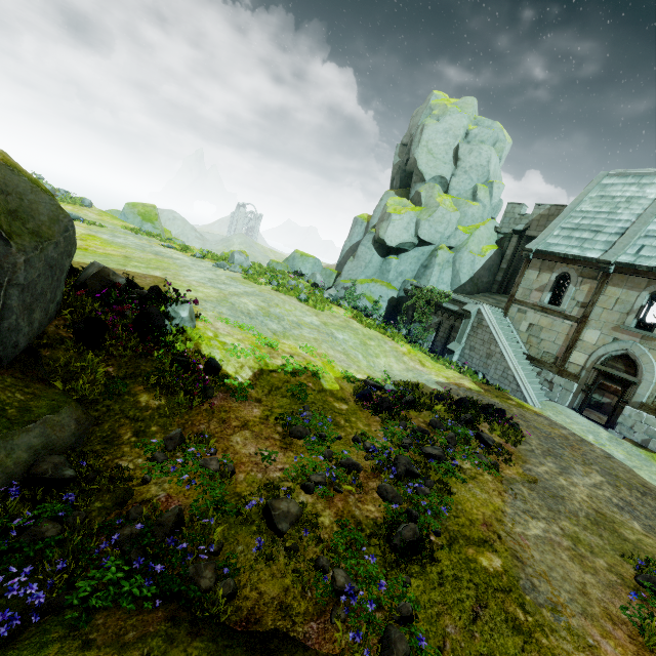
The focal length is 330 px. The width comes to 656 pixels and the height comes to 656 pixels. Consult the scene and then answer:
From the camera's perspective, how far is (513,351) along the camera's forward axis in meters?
18.2

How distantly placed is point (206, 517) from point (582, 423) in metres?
17.5

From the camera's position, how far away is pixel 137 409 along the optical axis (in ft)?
21.8

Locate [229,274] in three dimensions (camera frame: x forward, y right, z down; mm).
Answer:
(19453, -5866, -3192)

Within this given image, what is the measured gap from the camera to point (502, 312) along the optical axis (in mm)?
20188

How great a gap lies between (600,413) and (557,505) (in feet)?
41.2

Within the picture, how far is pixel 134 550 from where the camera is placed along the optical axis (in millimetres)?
4117

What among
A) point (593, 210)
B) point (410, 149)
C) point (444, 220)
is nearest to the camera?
point (593, 210)

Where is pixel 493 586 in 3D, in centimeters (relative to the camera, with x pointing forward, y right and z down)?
(532, 269, 420)

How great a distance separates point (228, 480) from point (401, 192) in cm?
2938

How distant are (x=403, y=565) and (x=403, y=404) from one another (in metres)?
6.09

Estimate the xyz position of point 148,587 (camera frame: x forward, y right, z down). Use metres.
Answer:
(3.71, -2.04, 2.94)

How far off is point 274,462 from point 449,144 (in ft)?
95.0

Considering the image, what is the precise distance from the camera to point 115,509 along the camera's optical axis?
4789mm

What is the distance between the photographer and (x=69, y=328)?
7.12 m

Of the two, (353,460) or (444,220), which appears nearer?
(353,460)

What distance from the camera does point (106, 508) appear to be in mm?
4758

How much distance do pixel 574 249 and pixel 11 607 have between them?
22768 millimetres

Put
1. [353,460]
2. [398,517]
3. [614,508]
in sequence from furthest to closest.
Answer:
[614,508]
[353,460]
[398,517]

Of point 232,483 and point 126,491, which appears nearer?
point 126,491

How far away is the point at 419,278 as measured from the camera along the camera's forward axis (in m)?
25.2

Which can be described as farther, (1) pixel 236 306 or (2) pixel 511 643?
(1) pixel 236 306

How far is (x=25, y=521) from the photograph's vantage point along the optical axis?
13.7 ft
